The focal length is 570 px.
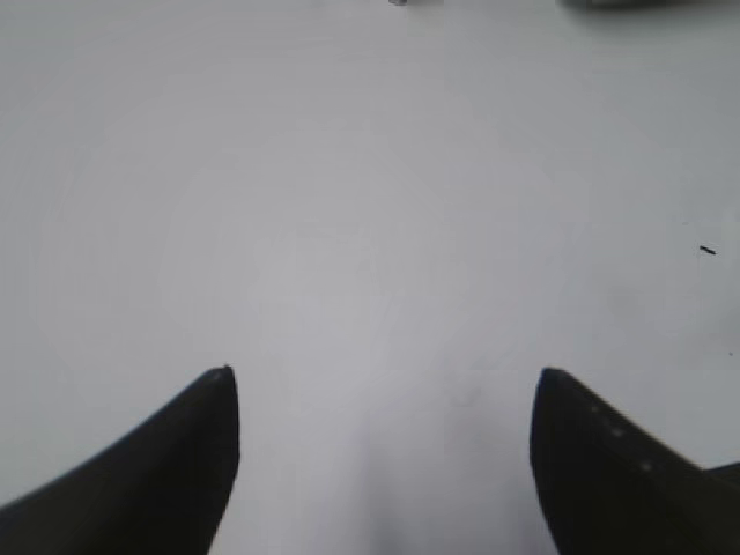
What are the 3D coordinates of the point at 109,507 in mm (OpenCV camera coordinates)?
(-32, 31, 71)

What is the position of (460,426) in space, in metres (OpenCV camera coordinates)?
(0.050, 0.092, 0.315)

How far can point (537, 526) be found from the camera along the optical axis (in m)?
0.296

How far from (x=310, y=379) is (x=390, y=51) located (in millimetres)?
230

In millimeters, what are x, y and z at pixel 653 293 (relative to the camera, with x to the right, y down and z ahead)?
(168, 20, 339)

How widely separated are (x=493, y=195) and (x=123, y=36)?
27.8 centimetres

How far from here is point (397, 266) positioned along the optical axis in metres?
0.346

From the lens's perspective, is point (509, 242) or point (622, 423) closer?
point (622, 423)

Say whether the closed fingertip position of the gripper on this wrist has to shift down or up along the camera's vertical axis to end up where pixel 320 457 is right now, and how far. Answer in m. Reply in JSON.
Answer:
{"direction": "down", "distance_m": 0.076}

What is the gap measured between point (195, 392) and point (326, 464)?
0.726ft

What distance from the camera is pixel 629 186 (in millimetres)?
363

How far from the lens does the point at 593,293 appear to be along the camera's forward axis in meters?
0.340

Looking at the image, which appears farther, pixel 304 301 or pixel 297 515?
pixel 304 301

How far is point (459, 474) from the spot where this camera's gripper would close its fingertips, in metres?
0.208

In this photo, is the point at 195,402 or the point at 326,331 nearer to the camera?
the point at 195,402

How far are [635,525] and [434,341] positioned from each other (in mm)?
255

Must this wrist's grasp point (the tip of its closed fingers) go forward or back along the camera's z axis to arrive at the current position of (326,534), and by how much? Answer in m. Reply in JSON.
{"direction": "forward", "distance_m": 0.174}

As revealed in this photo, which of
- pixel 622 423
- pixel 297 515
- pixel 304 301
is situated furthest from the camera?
pixel 304 301

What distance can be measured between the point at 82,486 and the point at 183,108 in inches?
13.53

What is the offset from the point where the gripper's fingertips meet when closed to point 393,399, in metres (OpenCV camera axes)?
(0.011, 0.047, 0.199)

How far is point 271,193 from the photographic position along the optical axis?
1.187ft

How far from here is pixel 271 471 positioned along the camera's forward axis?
0.306 metres

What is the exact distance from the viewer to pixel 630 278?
34.2 centimetres

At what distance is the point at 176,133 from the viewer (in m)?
0.376

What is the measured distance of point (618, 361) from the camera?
32.7cm

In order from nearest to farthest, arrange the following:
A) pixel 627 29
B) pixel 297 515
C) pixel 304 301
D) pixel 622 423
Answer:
pixel 622 423, pixel 297 515, pixel 304 301, pixel 627 29

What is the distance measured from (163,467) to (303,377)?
243mm
